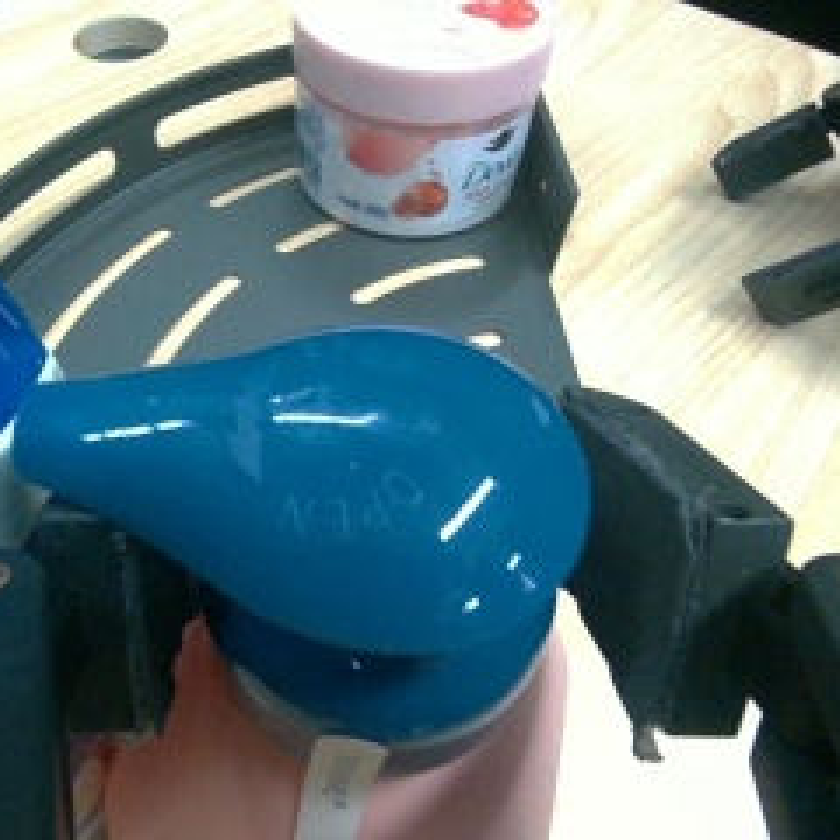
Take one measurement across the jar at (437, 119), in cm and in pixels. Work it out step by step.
Actual size ≈ 8.3 cm
Edge pixels: (299, 119), (526, 119)
Apparent size = 526 − 299 = 227 px
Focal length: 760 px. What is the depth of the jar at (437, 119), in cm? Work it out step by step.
Depth = focal length × actual size / apparent size = 760 × 8.3 / 227 = 27.8 cm
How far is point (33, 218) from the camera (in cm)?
29.5
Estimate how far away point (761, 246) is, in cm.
30.4
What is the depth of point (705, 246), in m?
0.304
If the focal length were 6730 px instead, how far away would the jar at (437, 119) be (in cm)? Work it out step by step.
Depth = focal length × actual size / apparent size = 6730 × 8.3 / 227 = 246.1 cm
